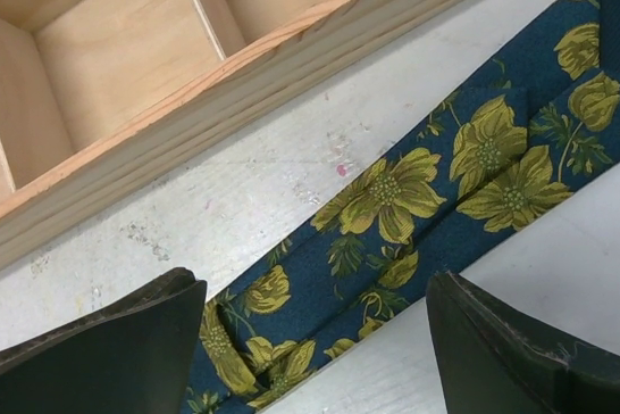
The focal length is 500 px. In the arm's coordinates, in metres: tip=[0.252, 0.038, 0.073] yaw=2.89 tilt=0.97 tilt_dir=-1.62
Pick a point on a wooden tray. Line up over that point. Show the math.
Wooden tray: pixel (56, 65)
Spot straight below the gripper: (353, 270)
Offset right in the image ~ -0.170 m
Offset up in the image ~ 0.109 m
Image right, in the arm's axes = (cos(yaw), sin(yaw)) = (cos(2.89), sin(2.89)) = (-0.969, 0.249)
Image up, in the arm's axes = (-sin(yaw), cos(yaw)) = (-0.249, -0.969)
Move = offset right * image right + offset up * image up = -0.170 * (-0.969, 0.249) + 0.109 * (-0.249, -0.969) = (0.138, -0.148) m
Goal = tip + move = (0.252, 0.038) + (0.138, -0.148) = (0.390, -0.110) m
Length of the move = sqrt(0.138**2 + (-0.148)**2) = 0.202 m
Lined up already (within 0.02 m)? 0.202 >= 0.02, so no
